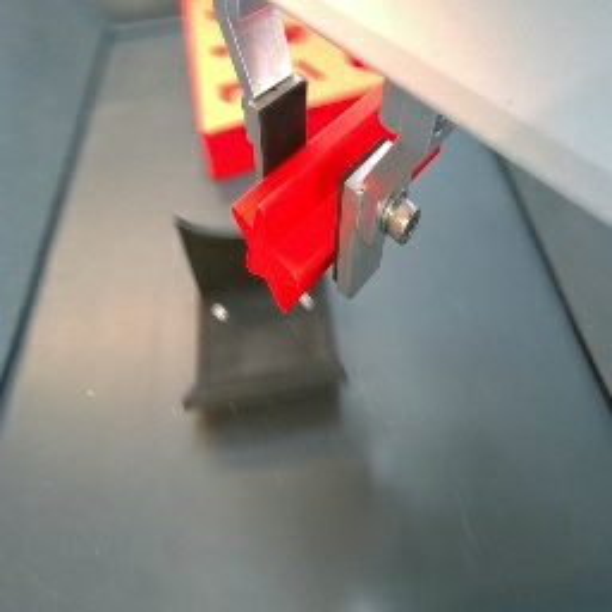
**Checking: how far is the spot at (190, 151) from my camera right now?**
The spot at (190, 151) sits about 44.3 centimetres away.

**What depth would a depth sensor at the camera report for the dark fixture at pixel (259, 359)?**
Approximately 31.3 centimetres.

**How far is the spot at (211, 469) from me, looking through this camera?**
It's roughly 28.3 centimetres from the lens.

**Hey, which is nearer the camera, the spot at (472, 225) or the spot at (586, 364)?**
The spot at (586, 364) is closer.

